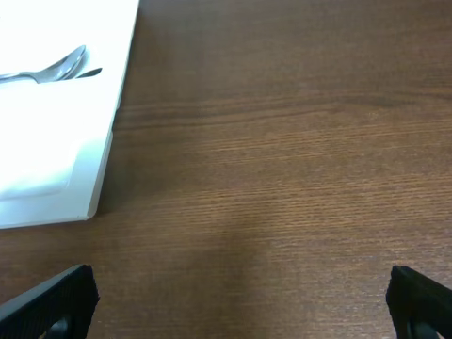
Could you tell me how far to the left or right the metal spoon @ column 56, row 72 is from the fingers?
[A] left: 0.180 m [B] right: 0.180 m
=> A
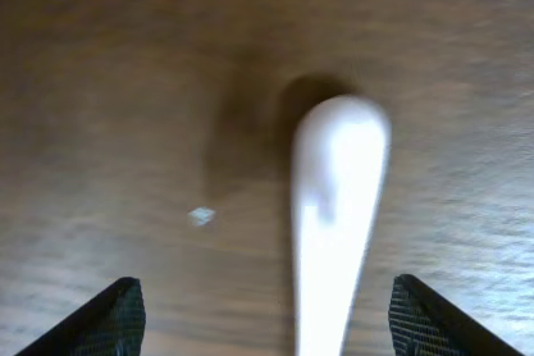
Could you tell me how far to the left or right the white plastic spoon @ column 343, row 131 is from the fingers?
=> right: 0.019 m
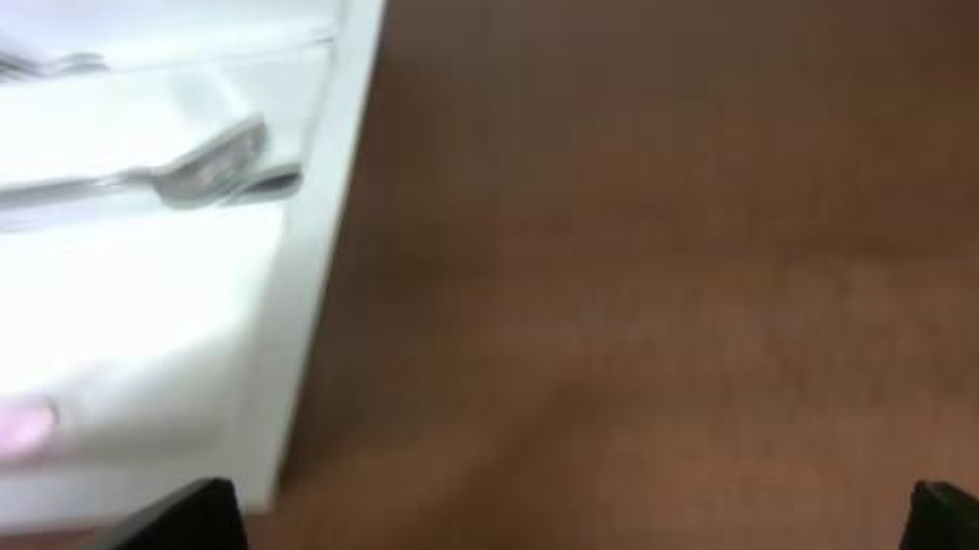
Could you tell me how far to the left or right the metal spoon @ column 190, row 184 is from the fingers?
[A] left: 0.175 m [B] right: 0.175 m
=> A
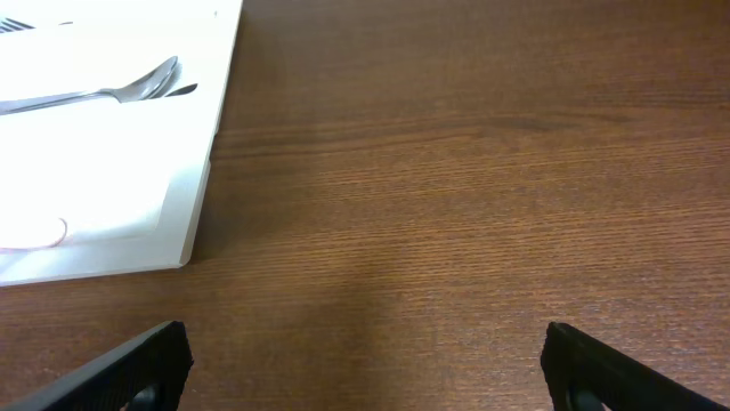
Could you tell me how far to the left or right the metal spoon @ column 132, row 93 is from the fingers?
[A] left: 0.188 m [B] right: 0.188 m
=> A
